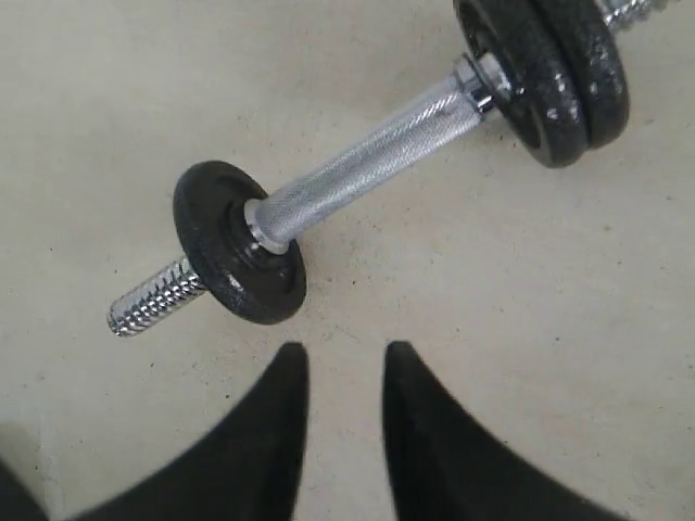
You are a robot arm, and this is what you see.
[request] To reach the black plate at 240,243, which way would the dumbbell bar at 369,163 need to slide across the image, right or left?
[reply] Left
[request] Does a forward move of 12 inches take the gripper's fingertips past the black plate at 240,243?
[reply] Yes
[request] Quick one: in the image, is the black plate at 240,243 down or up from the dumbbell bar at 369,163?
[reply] Down
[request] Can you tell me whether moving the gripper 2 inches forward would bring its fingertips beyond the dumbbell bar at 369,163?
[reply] No
